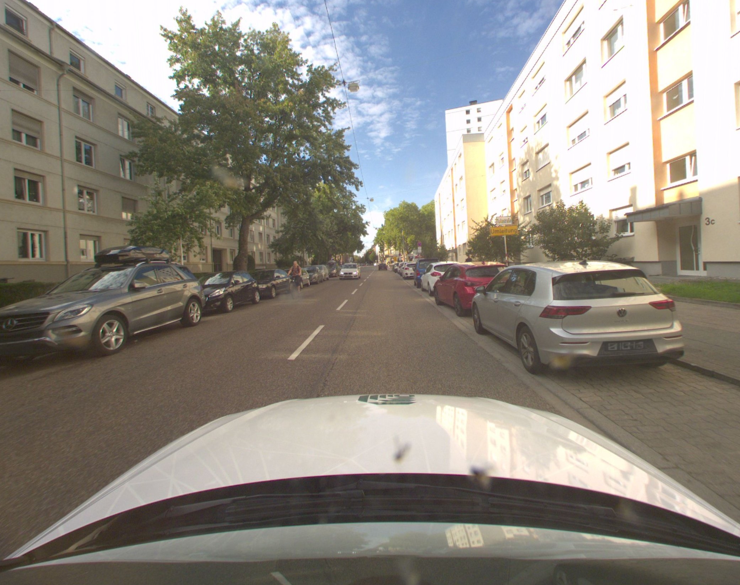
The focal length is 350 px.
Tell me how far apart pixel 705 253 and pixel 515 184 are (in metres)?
21.2

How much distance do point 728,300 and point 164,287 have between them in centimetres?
1303

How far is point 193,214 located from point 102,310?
1300 cm

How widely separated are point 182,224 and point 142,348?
43.5 ft

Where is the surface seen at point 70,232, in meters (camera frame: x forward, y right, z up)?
(21.04, -17.83, 3.59)

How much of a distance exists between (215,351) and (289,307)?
6081mm

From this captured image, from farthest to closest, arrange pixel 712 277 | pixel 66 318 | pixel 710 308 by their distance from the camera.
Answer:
1. pixel 712 277
2. pixel 710 308
3. pixel 66 318

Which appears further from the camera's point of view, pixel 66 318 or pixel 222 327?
pixel 222 327

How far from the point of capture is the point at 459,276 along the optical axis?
9649 mm

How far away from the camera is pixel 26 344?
598 cm

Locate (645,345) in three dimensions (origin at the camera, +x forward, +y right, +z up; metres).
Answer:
(3.94, 3.19, -0.60)

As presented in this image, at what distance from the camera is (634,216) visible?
13.0 meters

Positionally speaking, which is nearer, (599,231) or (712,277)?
(712,277)

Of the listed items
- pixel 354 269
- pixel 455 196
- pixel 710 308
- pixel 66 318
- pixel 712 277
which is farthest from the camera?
pixel 455 196

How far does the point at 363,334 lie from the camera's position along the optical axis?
764cm

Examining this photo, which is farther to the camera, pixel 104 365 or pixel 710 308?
pixel 710 308

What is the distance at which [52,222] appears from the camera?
19.9 m

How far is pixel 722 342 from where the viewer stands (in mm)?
5030

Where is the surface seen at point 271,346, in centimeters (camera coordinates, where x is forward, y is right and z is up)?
(677, -186, -99)

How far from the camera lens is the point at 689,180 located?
1180cm

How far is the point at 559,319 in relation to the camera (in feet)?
13.4

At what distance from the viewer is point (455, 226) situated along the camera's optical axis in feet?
164

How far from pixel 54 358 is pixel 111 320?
1.20 metres
